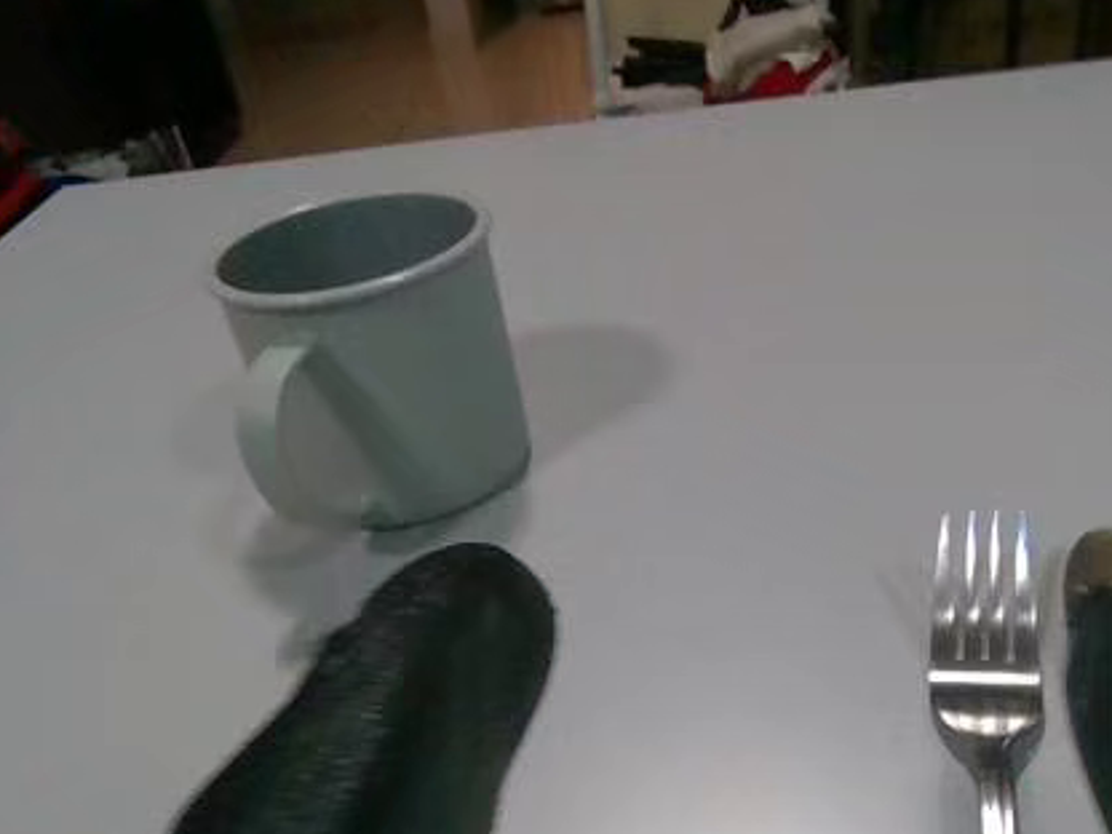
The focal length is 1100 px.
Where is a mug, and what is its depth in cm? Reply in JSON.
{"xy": [378, 412], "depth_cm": 30.2}
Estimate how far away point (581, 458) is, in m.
0.353
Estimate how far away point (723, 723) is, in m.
0.256
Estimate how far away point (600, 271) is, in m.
0.465
